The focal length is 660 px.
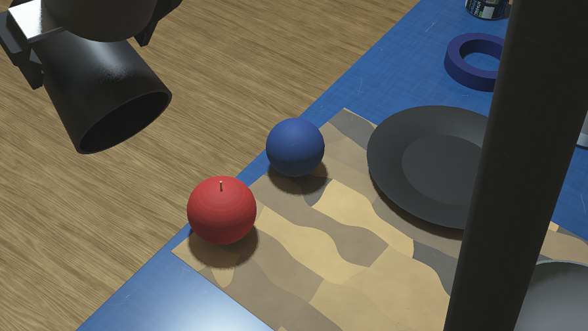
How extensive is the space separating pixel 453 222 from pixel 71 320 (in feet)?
3.154

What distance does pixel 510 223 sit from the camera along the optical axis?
325 millimetres

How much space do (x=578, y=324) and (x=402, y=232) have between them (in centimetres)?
20.2

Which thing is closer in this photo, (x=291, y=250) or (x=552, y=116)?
(x=552, y=116)

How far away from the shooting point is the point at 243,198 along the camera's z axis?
69.2 centimetres

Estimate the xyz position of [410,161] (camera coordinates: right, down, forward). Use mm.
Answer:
(145, -5, 826)

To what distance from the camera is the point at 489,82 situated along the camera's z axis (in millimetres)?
926

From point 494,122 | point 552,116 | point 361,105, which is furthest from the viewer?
point 361,105

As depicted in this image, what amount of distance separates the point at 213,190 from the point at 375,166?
0.216 m

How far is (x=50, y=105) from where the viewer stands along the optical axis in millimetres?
1873

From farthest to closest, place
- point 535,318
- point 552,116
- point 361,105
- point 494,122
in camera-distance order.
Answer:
point 361,105
point 535,318
point 494,122
point 552,116

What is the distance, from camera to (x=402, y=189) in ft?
2.570

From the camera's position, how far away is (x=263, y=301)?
679mm

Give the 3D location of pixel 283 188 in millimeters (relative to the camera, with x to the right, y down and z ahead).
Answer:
(-13, 27, 789)

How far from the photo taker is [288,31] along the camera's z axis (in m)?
2.186

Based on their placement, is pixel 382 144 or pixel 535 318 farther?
pixel 382 144

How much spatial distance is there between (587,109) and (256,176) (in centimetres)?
54.2

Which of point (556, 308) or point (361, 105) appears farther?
point (361, 105)

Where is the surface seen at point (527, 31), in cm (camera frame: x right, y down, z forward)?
(9.2, -5.3, 26.2)

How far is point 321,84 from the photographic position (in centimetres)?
200.4

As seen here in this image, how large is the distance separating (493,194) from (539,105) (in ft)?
0.193

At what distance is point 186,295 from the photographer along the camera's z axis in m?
0.679

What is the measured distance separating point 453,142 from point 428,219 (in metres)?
0.150
